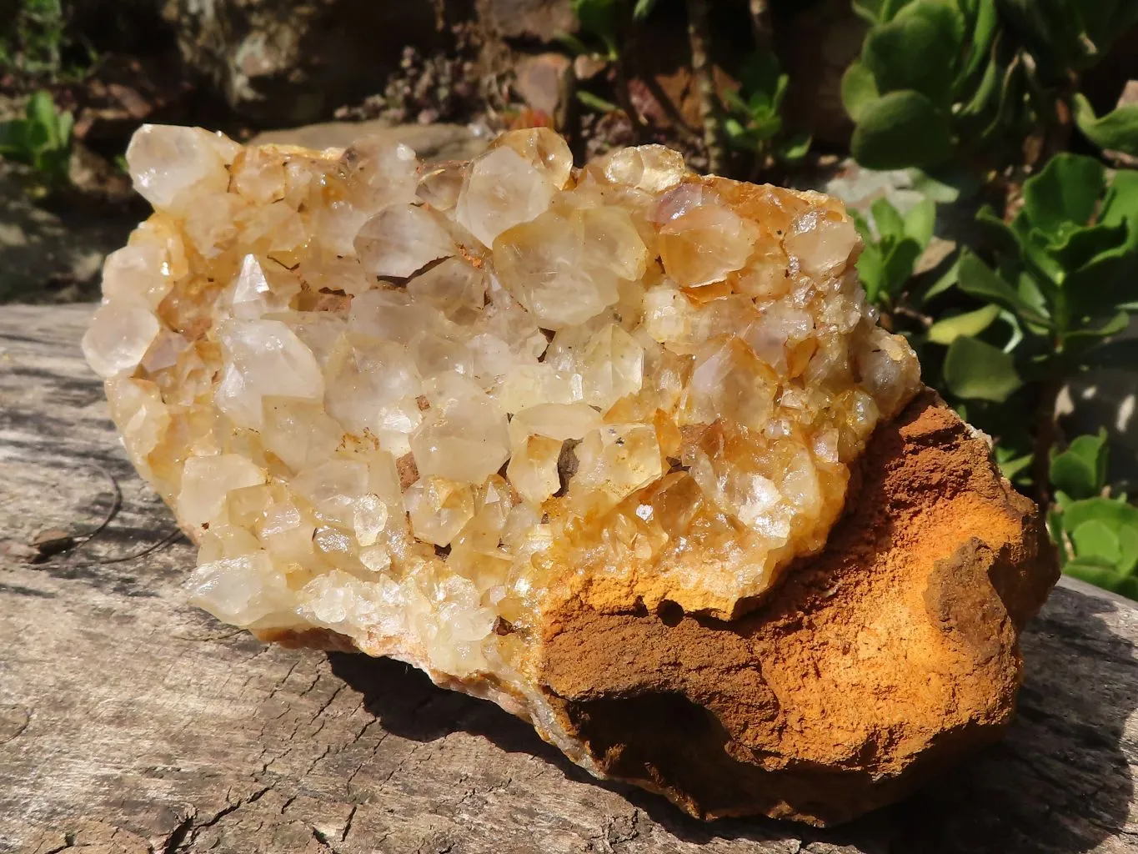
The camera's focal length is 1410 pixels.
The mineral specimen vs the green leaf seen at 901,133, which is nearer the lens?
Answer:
The mineral specimen.
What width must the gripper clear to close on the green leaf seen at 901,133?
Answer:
About 0.029 m.
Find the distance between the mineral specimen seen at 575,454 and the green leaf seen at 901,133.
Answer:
About 0.200 m.
